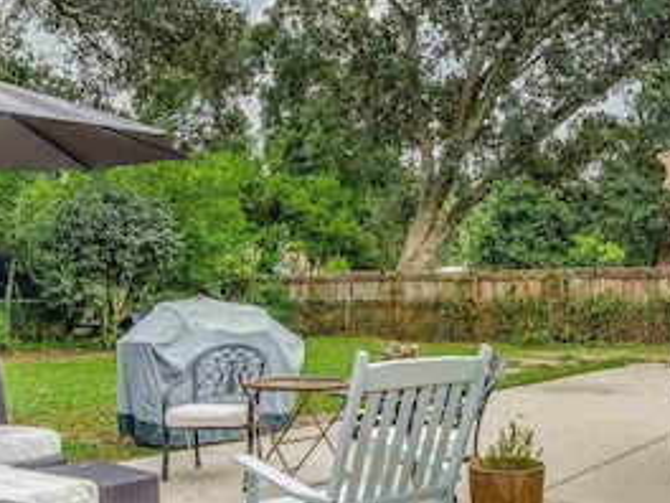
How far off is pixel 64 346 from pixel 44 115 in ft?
34.0

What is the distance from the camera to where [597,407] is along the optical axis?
24.6 ft

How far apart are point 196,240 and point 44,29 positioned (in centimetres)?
361

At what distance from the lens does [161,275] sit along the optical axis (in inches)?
507

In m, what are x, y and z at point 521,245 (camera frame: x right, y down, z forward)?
(3.86, -0.12, 16.99)

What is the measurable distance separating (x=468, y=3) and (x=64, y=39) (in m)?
7.80

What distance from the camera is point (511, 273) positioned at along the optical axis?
1465cm

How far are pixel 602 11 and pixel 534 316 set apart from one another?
6311 millimetres

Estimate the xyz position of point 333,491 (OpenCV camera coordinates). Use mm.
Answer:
(3, 735, 2564)

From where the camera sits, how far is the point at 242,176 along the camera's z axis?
1663 centimetres

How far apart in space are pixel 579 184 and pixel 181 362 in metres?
13.1

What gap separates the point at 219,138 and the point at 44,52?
11.6 feet

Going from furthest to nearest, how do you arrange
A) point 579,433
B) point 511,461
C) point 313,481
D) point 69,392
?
point 69,392 > point 579,433 > point 313,481 > point 511,461

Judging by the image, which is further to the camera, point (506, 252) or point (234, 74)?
point (506, 252)

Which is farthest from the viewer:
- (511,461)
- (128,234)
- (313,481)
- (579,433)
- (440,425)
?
(128,234)

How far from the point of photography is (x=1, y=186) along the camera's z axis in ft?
47.8

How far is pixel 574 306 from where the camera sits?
45.2 ft

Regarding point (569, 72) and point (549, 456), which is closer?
point (549, 456)

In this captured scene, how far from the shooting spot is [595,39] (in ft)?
52.8

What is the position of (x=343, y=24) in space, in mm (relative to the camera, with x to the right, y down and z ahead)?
(245, -4348, 16596)

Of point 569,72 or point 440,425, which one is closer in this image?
point 440,425

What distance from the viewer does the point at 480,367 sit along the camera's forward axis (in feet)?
9.22

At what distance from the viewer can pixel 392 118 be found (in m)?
17.1
